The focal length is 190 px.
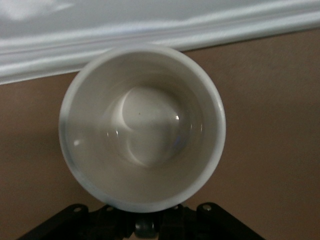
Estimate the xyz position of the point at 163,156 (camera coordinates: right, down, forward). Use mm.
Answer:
(2, 33, 183)

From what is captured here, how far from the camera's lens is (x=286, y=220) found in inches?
7.81

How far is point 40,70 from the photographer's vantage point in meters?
0.194

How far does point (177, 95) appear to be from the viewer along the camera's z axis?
176 mm

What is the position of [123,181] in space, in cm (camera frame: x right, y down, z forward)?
(-2.8, 4.5, 14.3)

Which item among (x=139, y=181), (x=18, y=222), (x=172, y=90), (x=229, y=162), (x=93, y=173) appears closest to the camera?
(x=93, y=173)

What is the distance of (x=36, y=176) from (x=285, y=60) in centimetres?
28.5

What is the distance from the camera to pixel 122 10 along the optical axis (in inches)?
7.16

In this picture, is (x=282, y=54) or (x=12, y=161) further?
(x=12, y=161)

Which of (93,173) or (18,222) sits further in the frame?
(18,222)

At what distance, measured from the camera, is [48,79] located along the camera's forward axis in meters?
0.200

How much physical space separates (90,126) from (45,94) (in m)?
0.093

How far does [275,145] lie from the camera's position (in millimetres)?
192

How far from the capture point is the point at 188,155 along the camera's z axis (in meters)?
0.179

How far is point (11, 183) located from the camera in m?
0.214

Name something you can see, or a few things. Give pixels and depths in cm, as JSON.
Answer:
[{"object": "white mug", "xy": [142, 127], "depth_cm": 18.3}]

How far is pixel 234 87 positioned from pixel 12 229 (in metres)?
0.290

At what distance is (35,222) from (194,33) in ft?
0.866
